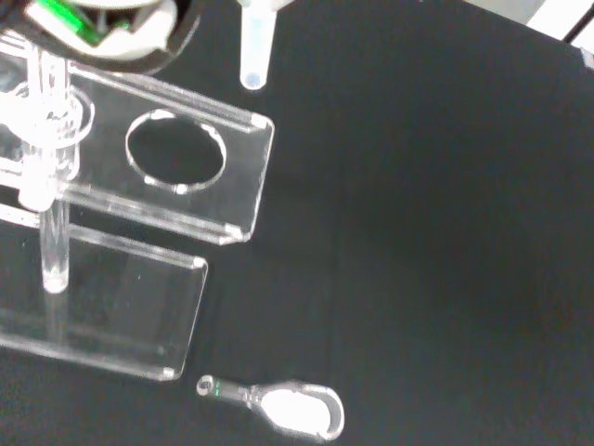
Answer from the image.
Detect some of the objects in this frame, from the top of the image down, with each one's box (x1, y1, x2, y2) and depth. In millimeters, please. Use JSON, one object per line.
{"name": "clear acrylic rack", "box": [0, 33, 274, 381], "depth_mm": 484}
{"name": "translucent plastic tube", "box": [19, 45, 80, 294], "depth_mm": 236}

